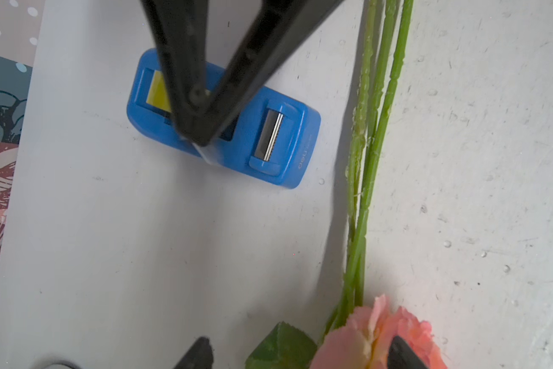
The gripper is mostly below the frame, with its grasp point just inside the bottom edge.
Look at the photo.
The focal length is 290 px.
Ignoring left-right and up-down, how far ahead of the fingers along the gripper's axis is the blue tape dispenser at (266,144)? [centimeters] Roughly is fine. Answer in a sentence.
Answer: The approach-axis offset between the TCP and the blue tape dispenser at (266,144) is 9 centimeters.
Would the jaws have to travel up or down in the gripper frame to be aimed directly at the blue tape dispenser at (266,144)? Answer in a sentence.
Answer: To aim directly at the blue tape dispenser at (266,144), the end effector must shift, in its own frame, up.
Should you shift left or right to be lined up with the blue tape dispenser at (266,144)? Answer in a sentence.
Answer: Compared with the jaws, the blue tape dispenser at (266,144) is off to the left.
